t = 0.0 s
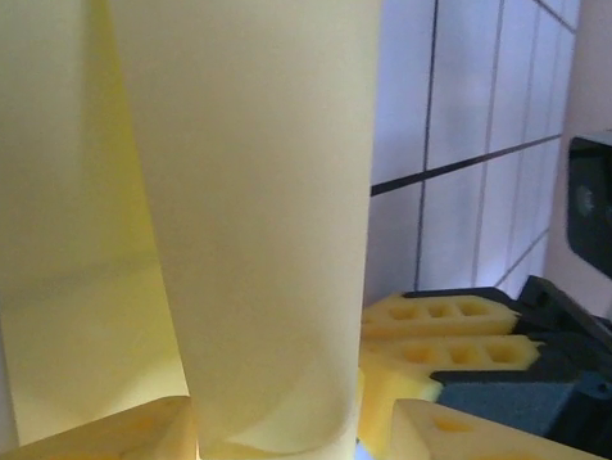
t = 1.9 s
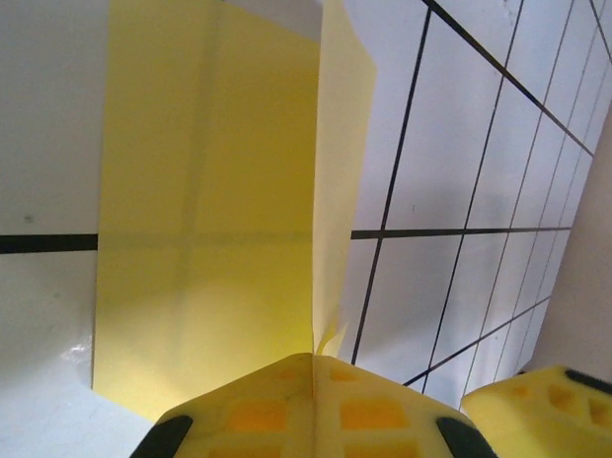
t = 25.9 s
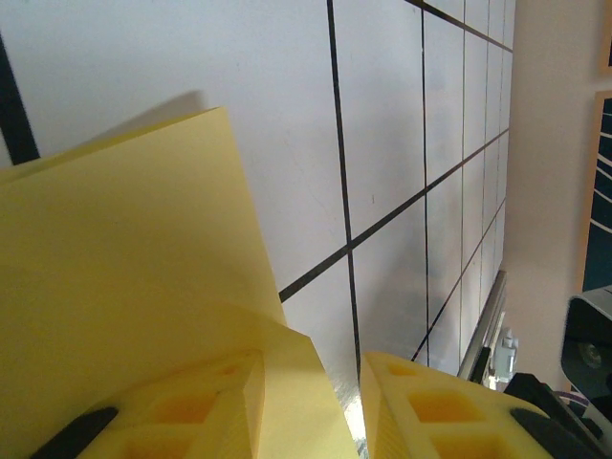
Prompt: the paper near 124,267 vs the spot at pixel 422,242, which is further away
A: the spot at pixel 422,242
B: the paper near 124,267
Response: A

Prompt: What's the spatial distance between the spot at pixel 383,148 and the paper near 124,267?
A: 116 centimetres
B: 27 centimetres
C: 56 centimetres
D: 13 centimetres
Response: D

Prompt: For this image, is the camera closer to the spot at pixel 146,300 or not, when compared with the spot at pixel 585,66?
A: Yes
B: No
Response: A

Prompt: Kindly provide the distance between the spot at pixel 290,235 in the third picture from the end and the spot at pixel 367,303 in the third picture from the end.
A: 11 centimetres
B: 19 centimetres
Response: A

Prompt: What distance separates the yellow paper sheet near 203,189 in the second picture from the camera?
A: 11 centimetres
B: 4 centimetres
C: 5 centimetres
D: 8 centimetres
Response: A

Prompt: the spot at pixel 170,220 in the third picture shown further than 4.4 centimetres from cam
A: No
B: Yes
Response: B

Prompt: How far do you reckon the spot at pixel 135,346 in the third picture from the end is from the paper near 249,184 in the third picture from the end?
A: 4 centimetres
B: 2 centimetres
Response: A

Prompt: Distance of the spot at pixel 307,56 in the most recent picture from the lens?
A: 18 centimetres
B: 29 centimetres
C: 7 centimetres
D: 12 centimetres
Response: D

